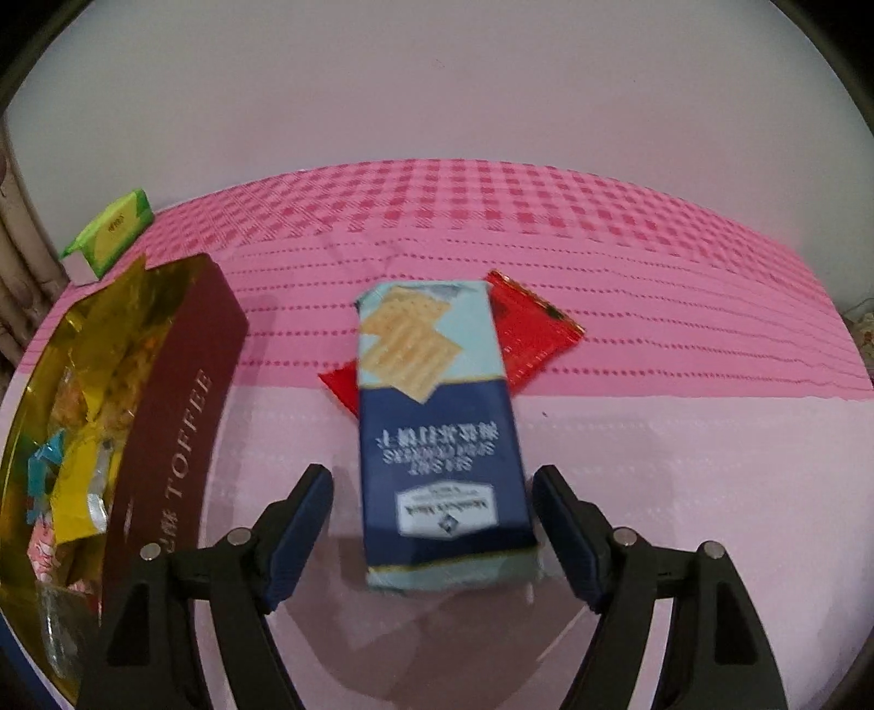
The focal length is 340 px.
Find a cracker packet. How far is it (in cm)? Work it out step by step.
Location: (440, 432)
Edges: (359, 441), (515, 426)
Apparent size = sqrt((515 - 359)^2 + (441 - 426)^2) = 157 px
Actual size ≈ 5.1 cm
Distance from the camera = focal length * actual size / apparent size = 340 * 5.1 / 157 = 11.0 cm
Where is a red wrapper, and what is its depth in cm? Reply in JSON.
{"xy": [533, 332], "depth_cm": 15.1}
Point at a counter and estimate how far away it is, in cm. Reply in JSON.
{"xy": [683, 465], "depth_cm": 11.8}
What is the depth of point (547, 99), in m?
0.24
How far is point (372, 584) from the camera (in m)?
0.09
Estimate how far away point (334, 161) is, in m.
0.32
